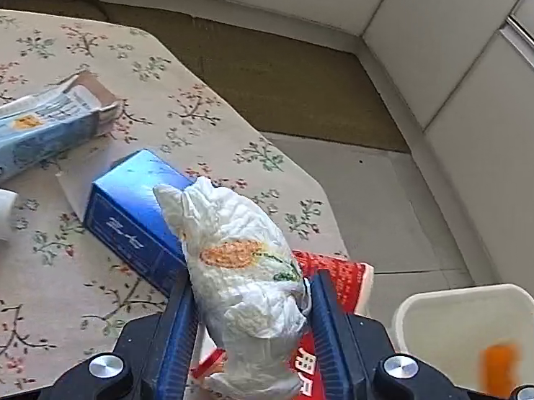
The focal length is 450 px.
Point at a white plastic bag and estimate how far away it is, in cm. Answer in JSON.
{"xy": [250, 291], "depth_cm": 10.7}
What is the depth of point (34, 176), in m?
0.303
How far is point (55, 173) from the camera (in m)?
0.311
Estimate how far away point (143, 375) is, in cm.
7.5
